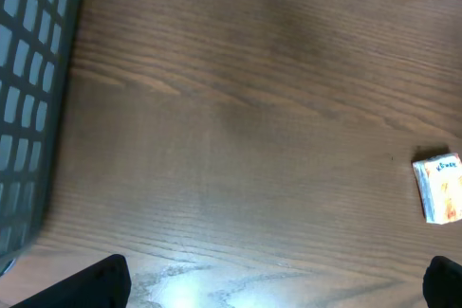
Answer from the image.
Test item: indicate whether the small orange tissue packet seen at x=448, y=203 is located left or right of the gripper.
Relative to the end effector, the small orange tissue packet seen at x=448, y=203 falls on the right.
Robot self-check: advance 400 mm in gripper direction; still short of the small orange tissue packet seen at x=448, y=203? (Y/N)
N
